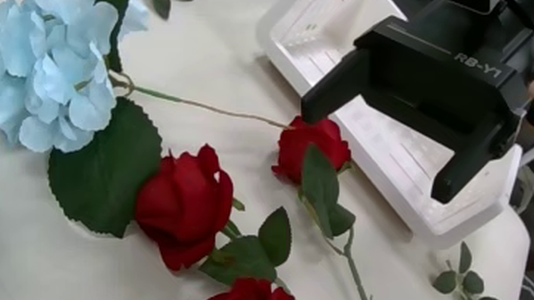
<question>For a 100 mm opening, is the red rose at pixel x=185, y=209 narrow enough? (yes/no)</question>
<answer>Yes.</answer>
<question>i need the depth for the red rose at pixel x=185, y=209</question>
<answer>Approx. 416 mm.</answer>
